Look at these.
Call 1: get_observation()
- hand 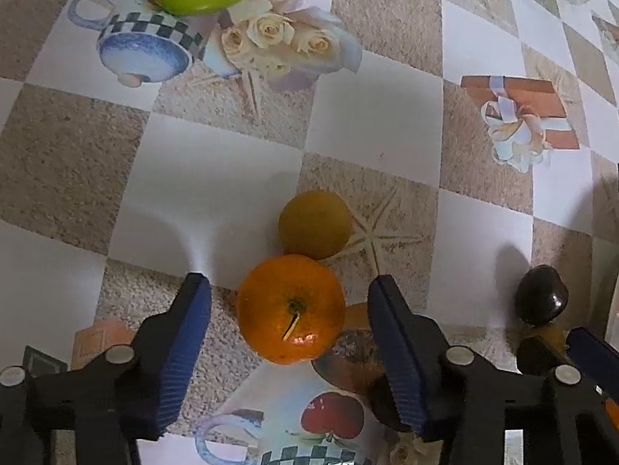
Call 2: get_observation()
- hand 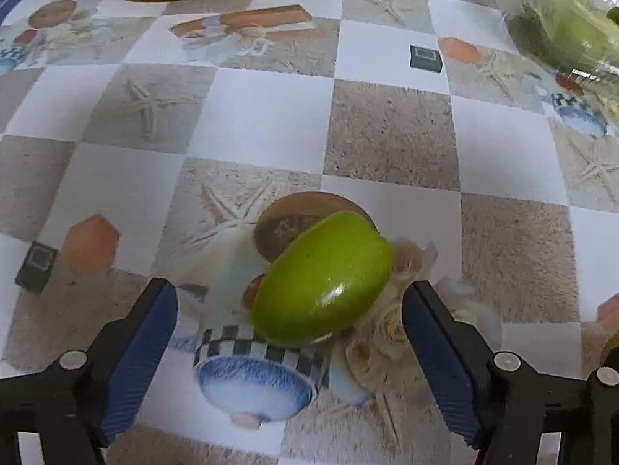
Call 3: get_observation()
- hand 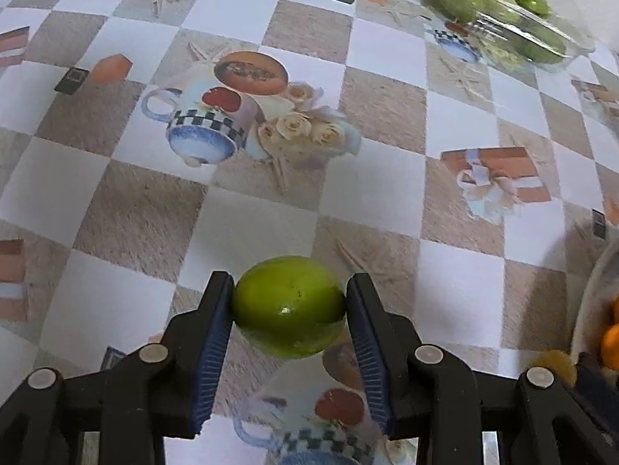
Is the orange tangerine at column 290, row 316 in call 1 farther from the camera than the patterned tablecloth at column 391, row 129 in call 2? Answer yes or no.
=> no
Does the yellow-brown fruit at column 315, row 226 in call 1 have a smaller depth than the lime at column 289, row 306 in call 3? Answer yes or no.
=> no
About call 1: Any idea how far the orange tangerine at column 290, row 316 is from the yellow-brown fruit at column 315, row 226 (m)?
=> 0.033
